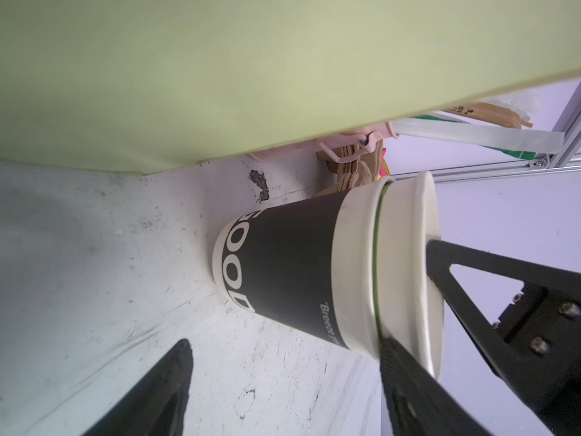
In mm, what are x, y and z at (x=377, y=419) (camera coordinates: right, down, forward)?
(203, 436, 576)

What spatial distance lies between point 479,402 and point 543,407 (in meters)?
0.671

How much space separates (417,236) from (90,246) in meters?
0.142

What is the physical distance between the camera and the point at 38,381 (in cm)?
9.9

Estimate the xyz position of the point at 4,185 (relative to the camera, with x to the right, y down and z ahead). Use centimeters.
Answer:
(-10.8, -1.1, 9.1)

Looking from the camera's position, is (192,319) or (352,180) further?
(352,180)

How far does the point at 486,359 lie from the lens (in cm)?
13.6

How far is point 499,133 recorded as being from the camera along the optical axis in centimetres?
17.2

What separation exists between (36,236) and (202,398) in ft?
0.435

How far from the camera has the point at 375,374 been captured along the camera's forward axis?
0.565 m

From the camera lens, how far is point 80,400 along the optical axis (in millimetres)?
110

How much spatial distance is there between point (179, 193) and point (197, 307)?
0.234ft

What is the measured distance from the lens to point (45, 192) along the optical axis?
0.332 ft

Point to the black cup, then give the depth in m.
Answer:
(287,271), 0.119 m

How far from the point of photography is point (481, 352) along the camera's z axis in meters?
0.137

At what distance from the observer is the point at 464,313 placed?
139 millimetres

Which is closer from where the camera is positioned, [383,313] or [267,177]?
[383,313]

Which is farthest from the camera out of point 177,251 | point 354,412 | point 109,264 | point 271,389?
point 354,412
